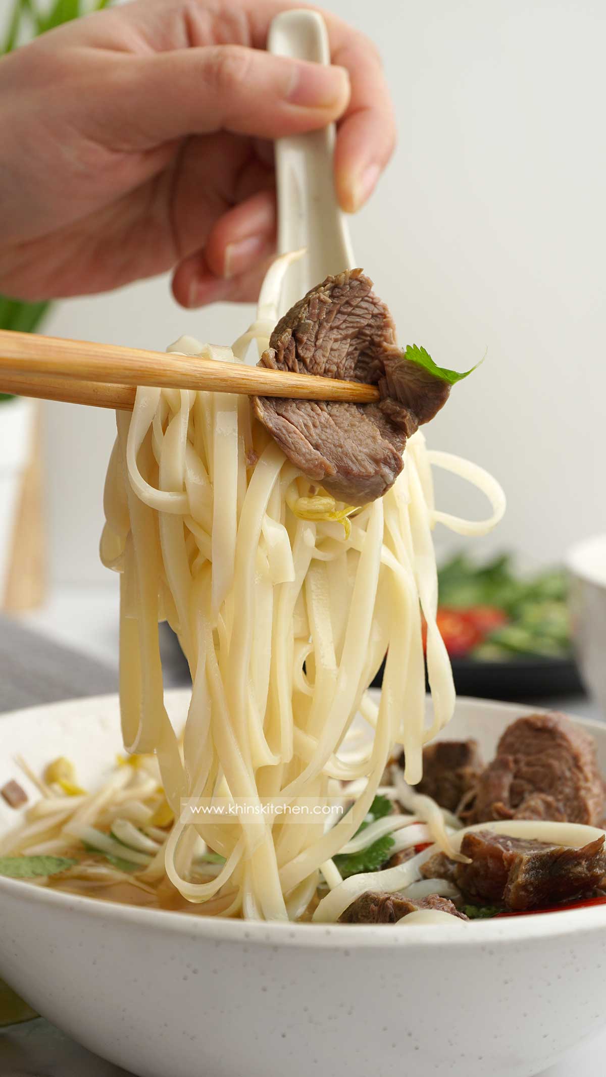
The cooked beef chunk at pixel [349, 355] is approximately 5 centimetres in width.
The segment joining the white ceramic spoon at pixel [308, 173] and the cooked beef chunk at pixel [349, 355] has a length of 12 centimetres.
Taking depth into account, the mint leaf at pixel [433, 366] and the dark serving plate at pixel [512, 677] are 30 centimetres apart.
